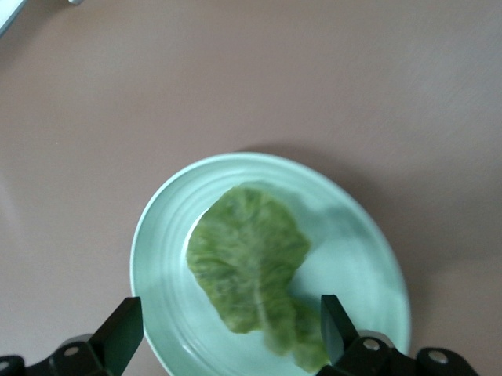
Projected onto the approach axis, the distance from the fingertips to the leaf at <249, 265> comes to 4.3 cm.
